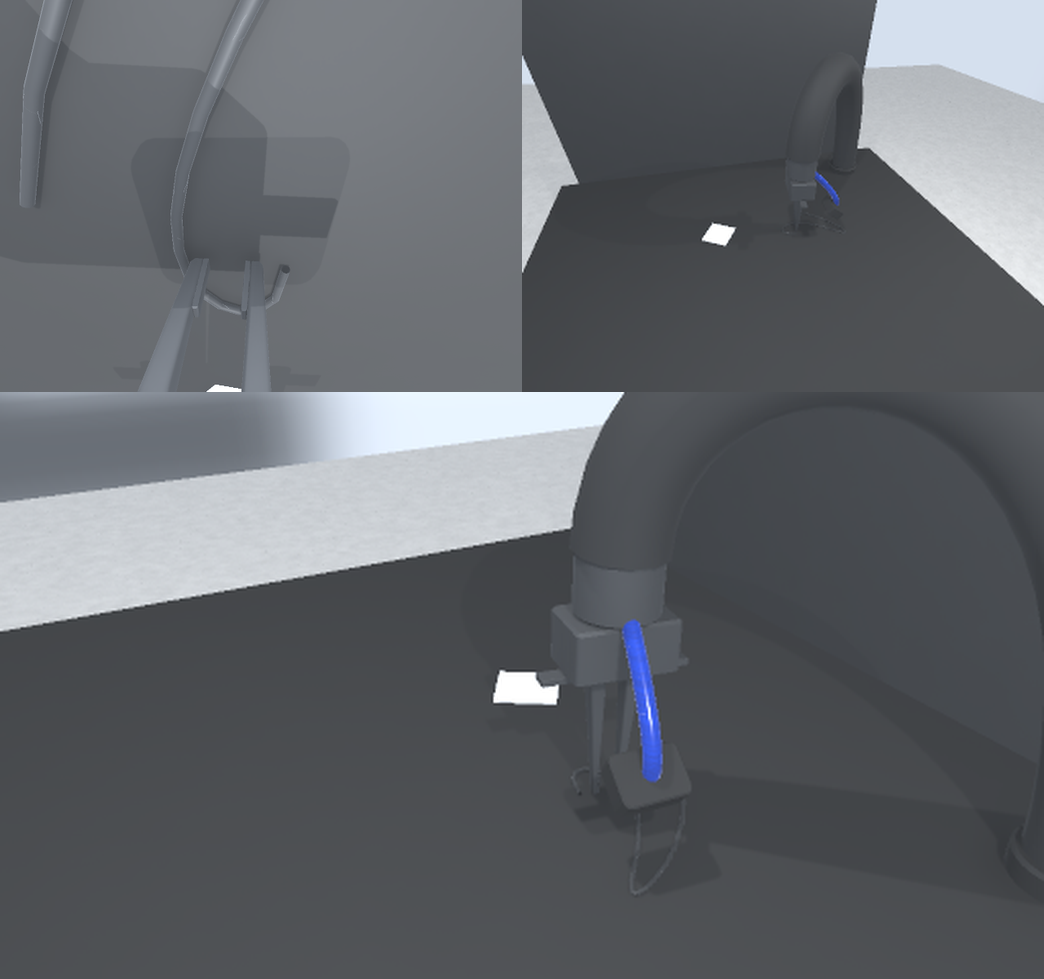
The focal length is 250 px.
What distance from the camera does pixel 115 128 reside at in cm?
6.3

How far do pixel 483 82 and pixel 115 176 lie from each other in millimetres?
94

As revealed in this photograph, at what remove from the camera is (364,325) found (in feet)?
0.42

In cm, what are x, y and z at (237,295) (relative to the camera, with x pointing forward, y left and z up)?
(11.1, 1.0, -4.3)

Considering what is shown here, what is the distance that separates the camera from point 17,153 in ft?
0.22

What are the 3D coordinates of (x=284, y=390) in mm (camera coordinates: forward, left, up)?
(196, -18, -150)

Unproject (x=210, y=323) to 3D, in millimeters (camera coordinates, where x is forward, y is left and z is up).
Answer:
(128, 26, -64)

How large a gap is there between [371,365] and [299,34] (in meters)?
0.19

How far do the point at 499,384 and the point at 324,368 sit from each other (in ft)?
0.42

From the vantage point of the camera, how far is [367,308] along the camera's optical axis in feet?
0.38

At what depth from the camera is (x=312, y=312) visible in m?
0.12

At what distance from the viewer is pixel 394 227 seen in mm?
83

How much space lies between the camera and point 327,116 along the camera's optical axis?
61 millimetres

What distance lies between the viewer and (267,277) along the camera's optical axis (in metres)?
0.10

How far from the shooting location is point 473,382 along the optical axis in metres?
0.18
